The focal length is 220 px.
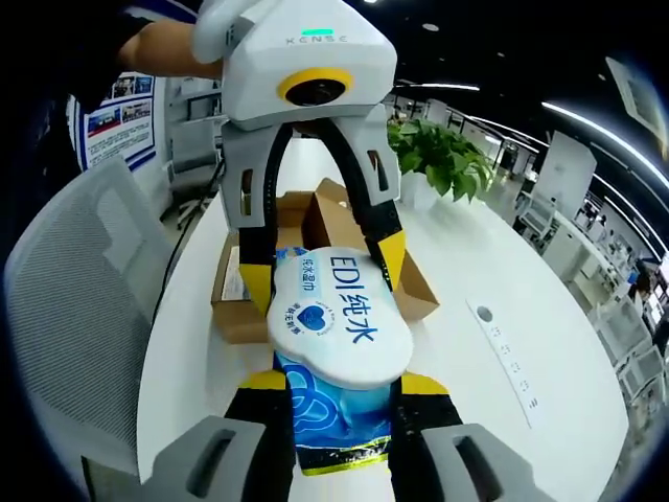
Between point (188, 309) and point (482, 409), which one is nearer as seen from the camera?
point (482, 409)

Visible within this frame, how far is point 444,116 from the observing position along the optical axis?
4911mm

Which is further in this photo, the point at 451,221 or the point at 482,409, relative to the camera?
the point at 451,221

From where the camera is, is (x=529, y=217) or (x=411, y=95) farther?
(x=411, y=95)

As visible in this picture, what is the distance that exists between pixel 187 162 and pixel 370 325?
2.354 meters

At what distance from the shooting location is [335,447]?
8.4cm

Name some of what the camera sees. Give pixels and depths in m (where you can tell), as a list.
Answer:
- grey mesh chair (74, 303)
- inset socket strip (507, 360): 0.295 m
- brown cardboard shoe box (238, 315): 0.224 m
- round white table (492, 388): 0.254 m
- potted plant (440, 157): 0.530 m

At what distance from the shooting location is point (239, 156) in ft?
0.328

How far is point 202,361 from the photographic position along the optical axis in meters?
0.230

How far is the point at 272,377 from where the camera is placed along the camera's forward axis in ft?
0.281

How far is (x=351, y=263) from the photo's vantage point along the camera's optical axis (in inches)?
5.78

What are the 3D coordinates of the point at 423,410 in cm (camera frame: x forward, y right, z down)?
(6.7, 2.9, 5.3)

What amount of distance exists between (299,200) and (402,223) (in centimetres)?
29.4

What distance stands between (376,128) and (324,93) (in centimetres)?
5.9

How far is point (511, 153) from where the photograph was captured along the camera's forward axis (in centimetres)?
423.3

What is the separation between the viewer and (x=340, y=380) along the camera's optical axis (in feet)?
0.275

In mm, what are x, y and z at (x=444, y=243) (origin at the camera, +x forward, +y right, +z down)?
(550, 266, -68)

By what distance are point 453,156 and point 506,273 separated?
35.3 cm
